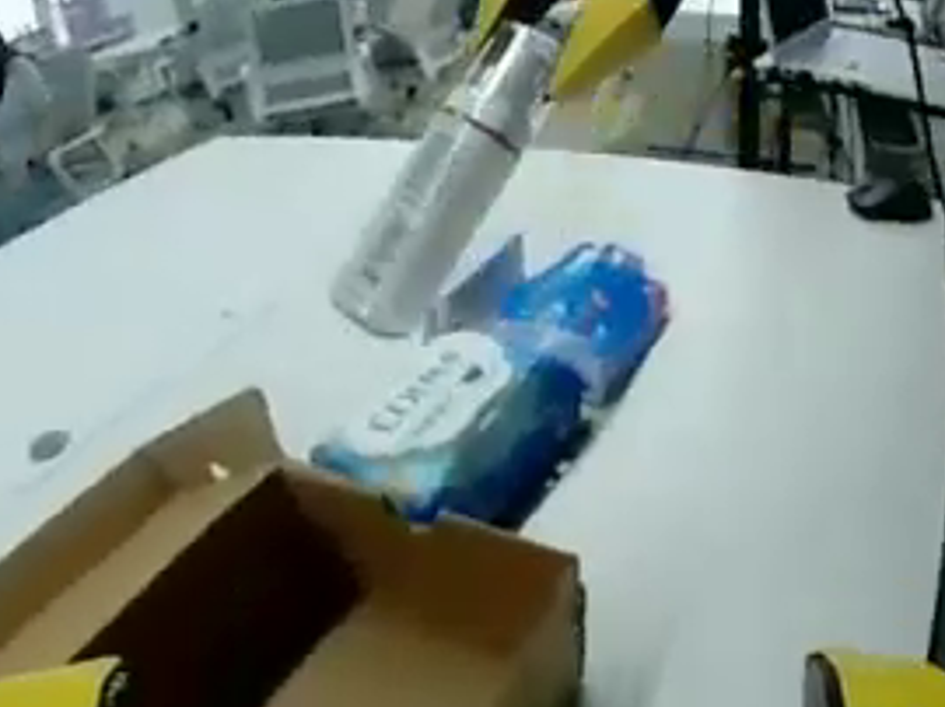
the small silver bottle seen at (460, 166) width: 0.034 meters
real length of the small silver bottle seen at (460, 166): 0.122 meters
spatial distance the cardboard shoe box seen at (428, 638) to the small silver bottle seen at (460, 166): 0.229 meters
